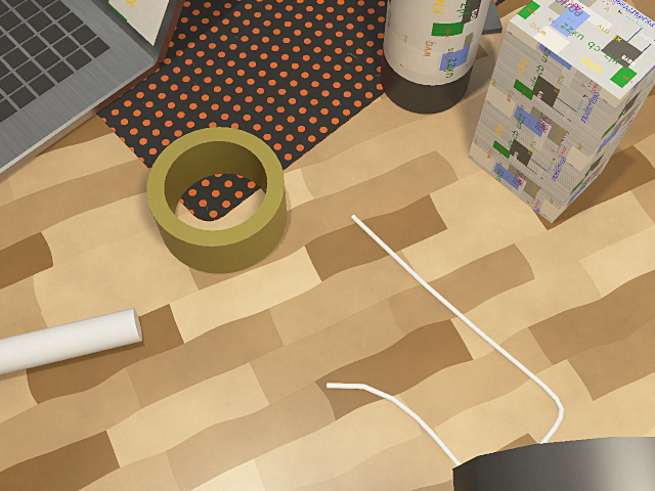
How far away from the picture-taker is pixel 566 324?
1.981 feet

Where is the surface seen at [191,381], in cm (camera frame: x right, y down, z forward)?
(-9.8, 9.8, 58.4)

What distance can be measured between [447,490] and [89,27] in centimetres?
48.5

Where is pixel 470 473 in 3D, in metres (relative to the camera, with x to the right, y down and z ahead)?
(0.038, 0.060, 0.214)

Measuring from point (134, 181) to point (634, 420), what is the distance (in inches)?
16.53

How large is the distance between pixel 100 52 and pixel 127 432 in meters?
0.326

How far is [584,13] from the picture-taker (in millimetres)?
520

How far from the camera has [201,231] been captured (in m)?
0.580

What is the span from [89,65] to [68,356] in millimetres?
258

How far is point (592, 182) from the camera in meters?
0.657

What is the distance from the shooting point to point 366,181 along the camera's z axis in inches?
25.84

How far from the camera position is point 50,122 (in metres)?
0.664

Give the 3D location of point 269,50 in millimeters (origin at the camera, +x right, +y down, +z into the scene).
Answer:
(-51, -171, 712)

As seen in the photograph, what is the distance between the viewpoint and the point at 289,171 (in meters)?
0.660

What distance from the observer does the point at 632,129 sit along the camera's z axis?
68.0cm

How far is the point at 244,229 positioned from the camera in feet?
1.907
